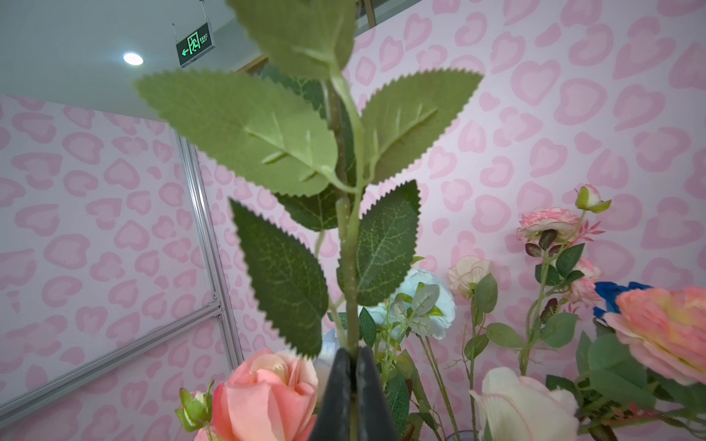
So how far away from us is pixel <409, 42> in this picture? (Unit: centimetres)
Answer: About 52.9 cm from the camera.
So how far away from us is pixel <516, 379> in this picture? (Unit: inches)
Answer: That's 7.2 in.
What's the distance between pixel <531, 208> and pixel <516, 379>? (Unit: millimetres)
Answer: ~385 mm
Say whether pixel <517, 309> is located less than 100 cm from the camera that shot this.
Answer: yes
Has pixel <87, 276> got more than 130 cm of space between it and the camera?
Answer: no
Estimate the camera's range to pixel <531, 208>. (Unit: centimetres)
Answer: The camera is 46.9 cm from pixel <531, 208>.
